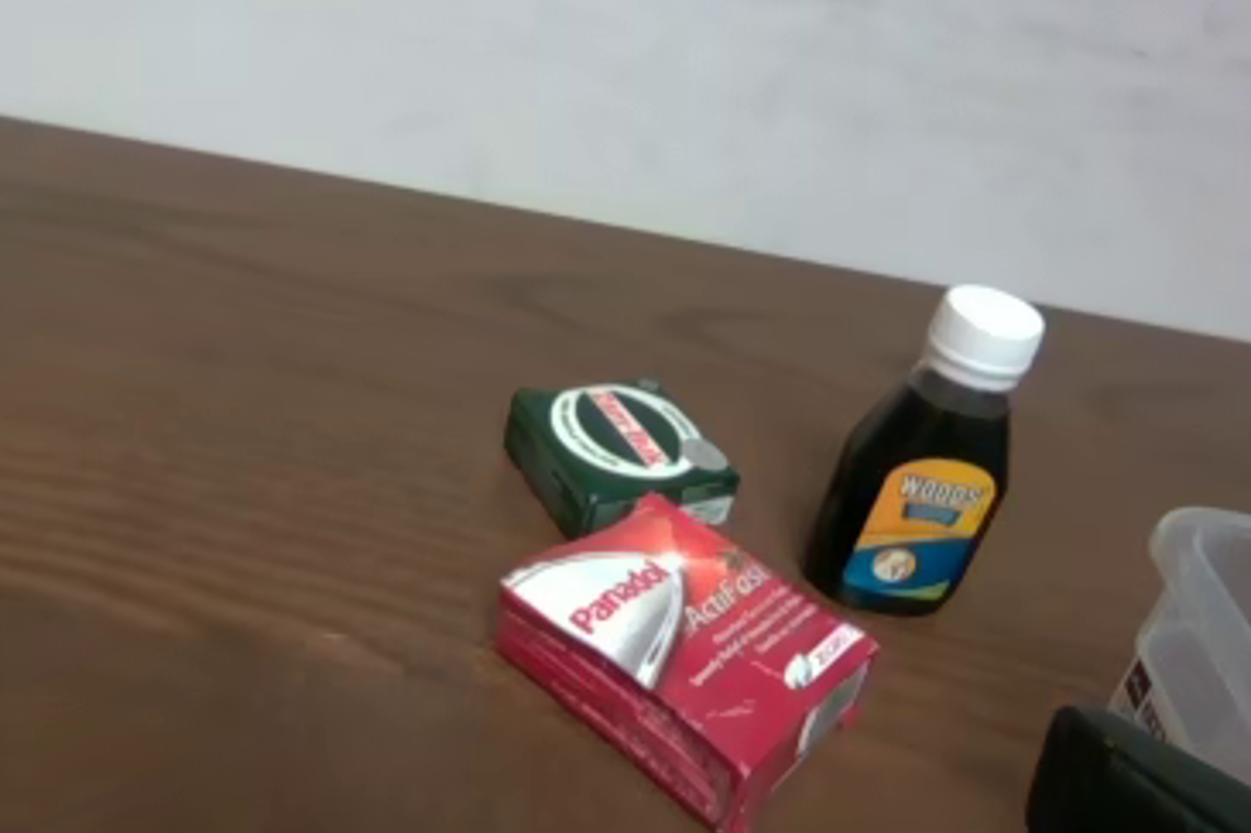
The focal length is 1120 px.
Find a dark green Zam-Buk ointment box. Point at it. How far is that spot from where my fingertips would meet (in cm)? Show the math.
Where the fingertips would meet: at (468, 770), depth ~ 9.5 cm
Dark green Zam-Buk ointment box: at (611, 447), depth ~ 38.9 cm
Ahead = object depth - fingertip depth = 38.9 - 9.5 = 29.4 cm
Right of the fingertips ~ 4.7 cm
Down from the fingertips ~ -0.9 cm
Straight-line distance = sqrt(ahead**2 + right**2 + down**2) = sqrt(29.4**2 + 4.7**2 + (-0.9)**2) = 29.8 cm
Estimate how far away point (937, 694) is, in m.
0.346
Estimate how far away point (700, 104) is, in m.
0.572
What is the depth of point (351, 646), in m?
0.329
